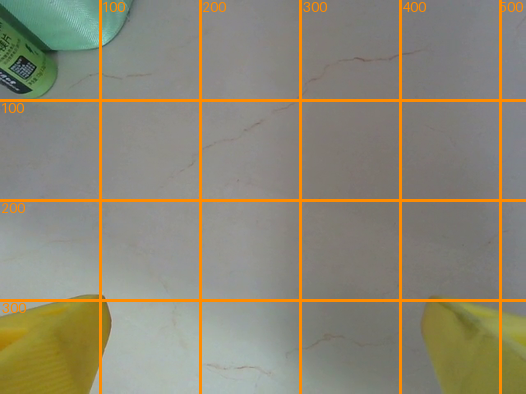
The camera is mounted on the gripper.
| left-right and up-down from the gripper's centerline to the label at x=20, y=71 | Left: 22.7 cm, then up: 4.3 cm |
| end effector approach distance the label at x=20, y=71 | 24.5 cm |
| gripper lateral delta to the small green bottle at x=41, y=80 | Left: 21.9 cm |
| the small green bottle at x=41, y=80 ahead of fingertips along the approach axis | 26.0 cm |
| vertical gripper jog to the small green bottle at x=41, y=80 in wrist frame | Up: 3.3 cm |
